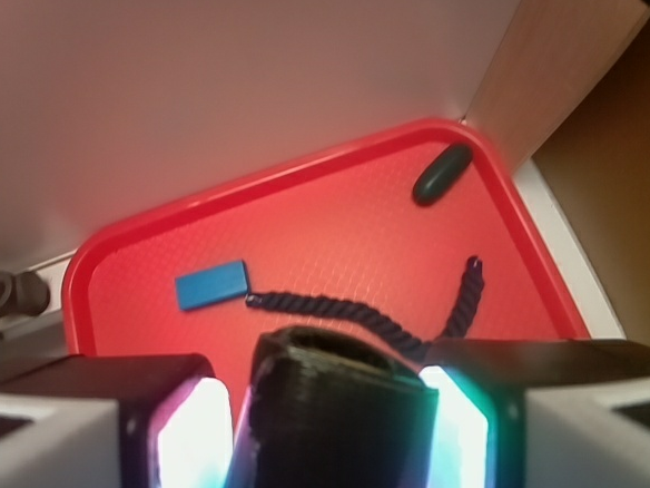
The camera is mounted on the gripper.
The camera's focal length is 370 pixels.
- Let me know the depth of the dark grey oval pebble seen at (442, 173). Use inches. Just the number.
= 12.9
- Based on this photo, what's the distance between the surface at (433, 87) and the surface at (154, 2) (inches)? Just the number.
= 8.9
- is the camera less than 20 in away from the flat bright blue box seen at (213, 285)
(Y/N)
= Y.
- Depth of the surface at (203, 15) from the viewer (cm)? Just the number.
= 19.3
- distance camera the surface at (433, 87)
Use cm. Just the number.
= 31.2
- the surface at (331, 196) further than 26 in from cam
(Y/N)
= N.
